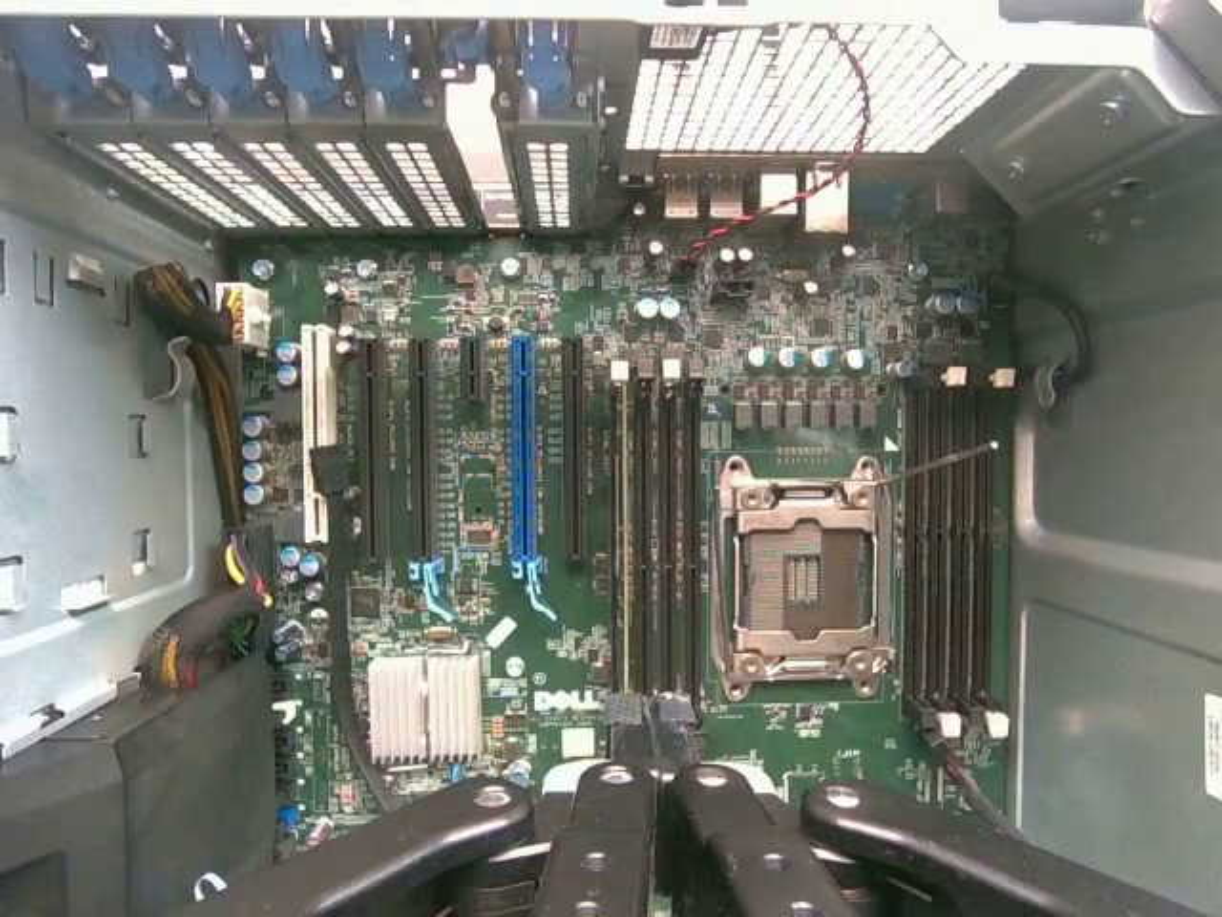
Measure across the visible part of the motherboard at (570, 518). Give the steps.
Real size ≈ 30.7 cm
Opposite edges: (276, 538), (1006, 490)
Size in the image = sqrt((1006 - 276)^2 + (538 - 490)^2) = 732 px
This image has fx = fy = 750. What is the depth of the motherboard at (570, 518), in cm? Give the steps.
Distance = focal length * real size / size in the image = 750 * 30.7 / 732 = 31.5 cm
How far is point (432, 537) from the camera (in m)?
0.30
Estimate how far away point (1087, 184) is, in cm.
23.5
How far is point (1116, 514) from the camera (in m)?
0.27
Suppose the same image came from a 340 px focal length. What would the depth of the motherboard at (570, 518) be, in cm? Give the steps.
Distance = focal length * real size / size in the image = 340 * 30.7 / 732 = 14.3 cm
